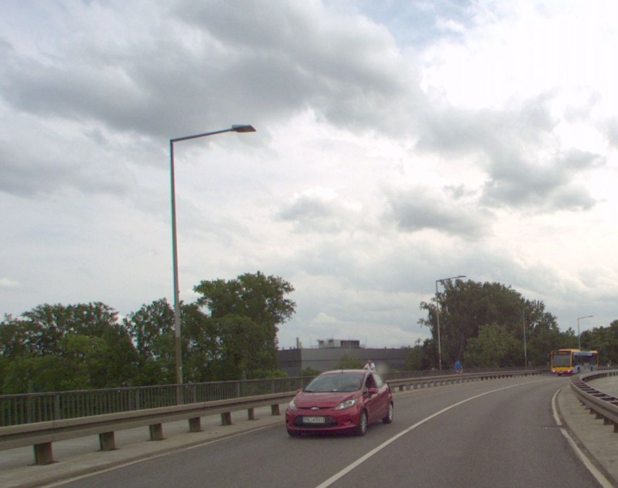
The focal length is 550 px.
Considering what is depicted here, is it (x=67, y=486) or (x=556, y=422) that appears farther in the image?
(x=556, y=422)

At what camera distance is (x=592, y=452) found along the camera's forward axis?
7.58m

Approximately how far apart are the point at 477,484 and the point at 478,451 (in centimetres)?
242

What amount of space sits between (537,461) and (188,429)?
862 centimetres

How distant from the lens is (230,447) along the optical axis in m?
10.5

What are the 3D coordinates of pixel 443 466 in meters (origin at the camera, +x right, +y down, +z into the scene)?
(1.85, 3.10, 7.33)

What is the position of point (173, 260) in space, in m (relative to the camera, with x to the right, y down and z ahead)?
(-3.80, 0.63, 18.67)

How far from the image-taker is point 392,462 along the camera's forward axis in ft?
26.0

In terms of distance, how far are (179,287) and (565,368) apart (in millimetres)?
50765

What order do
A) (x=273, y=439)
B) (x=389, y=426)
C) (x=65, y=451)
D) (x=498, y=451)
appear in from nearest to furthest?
1. (x=498, y=451)
2. (x=65, y=451)
3. (x=273, y=439)
4. (x=389, y=426)

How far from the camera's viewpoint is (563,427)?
1080 centimetres

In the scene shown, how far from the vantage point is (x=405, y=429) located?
11.9 m

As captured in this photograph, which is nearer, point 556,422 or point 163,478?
point 163,478

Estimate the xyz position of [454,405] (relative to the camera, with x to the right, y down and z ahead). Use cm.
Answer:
(501, 549, 1843)

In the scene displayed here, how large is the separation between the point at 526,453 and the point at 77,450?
779cm

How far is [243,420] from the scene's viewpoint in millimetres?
14832

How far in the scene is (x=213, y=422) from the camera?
15.1m

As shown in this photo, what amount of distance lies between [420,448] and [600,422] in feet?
15.6

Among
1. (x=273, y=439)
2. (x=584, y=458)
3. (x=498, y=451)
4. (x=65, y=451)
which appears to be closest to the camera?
(x=584, y=458)

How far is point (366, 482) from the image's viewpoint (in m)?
6.59

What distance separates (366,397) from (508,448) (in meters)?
4.20

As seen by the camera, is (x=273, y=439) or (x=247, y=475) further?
(x=273, y=439)

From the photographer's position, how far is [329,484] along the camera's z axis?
660 cm
